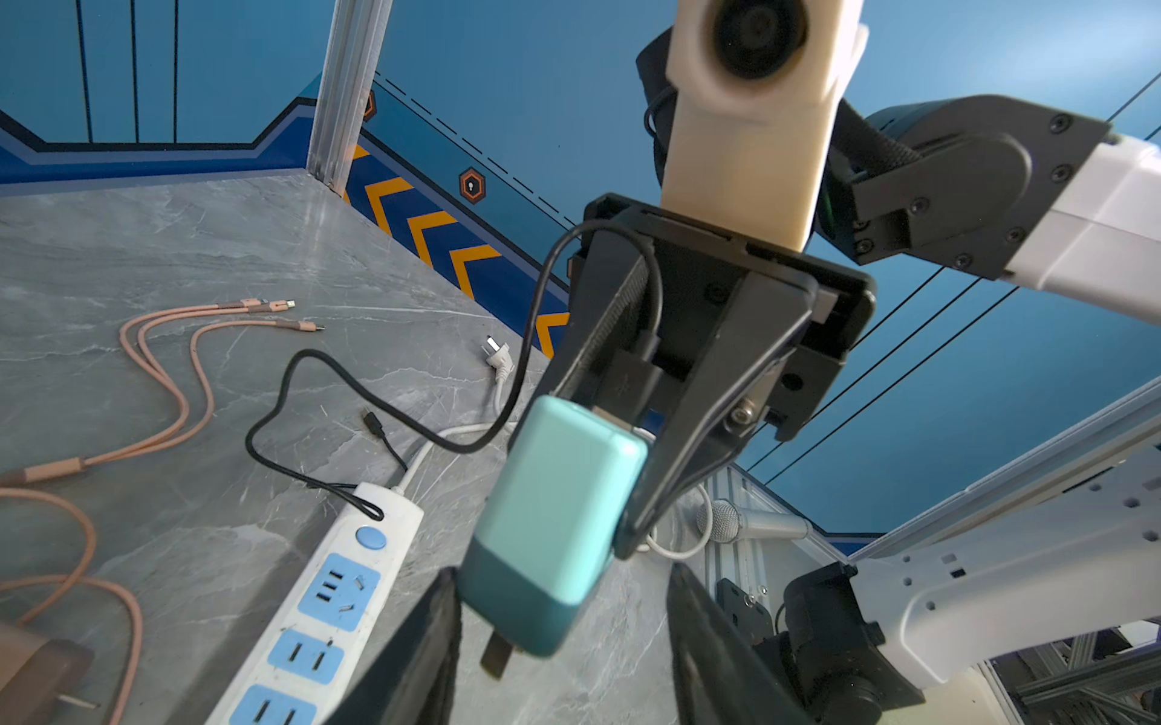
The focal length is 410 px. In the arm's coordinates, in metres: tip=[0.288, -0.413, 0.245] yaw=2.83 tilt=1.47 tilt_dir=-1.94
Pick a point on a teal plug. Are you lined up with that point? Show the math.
Teal plug: pixel (549, 521)
Where the gripper would land, going straight down: (569, 584)
Gap right in the picture ≈ -0.015 m
Gap up in the picture ≈ 0.000 m
Picture right, in the arm's axes = (cos(yaw), sin(yaw)) = (cos(2.83), sin(2.83)) = (-0.952, 0.307)
Picture up, in the arm's axes = (-sin(yaw), cos(yaw)) = (-0.307, -0.952)
Move = gap right * picture right + gap up * picture up = -0.015 * (-0.952, 0.307) + 0.000 * (-0.307, -0.952) = (0.014, -0.005) m
Target = tip + move = (0.288, -0.413) + (0.014, -0.005) = (0.302, -0.418) m
Length of the move = sqrt(0.014^2 + (-0.005)^2) = 0.015 m
Lined up (within 0.02 m)? 0.015 < 0.02, so yes
